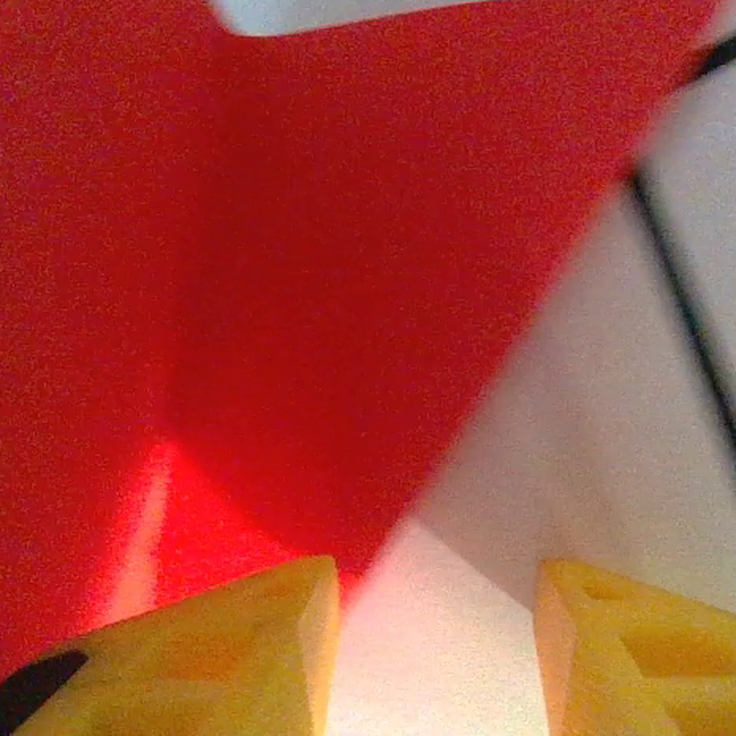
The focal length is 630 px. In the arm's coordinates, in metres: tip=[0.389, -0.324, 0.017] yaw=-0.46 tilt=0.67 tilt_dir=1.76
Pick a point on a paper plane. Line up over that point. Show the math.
Paper plane: pixel (320, 261)
Spot straight below the gripper: (462, 570)
Offset right in the image ≈ -0.028 m
Offset up in the image ≈ 0.054 m
Image right, in the arm's axes = (cos(yaw), sin(yaw)) = (cos(-0.46), sin(-0.46)) = (0.896, -0.444)
Image up, in the arm's axes = (-sin(yaw), cos(yaw)) = (0.444, 0.896)
Move = offset right × image right + offset up × image up = -0.028 × (0.896, -0.444) + 0.054 × (0.444, 0.896) = (-0.001, 0.061) m
New position = tip + move = (0.389, -0.324) + (-0.001, 0.061) = (0.388, -0.263) m
Distance to move = √((-0.001)² + 0.061²) = 0.061 m
Lined up before moving (within 0.02 m)? 0.061 ≥ 0.02, so no
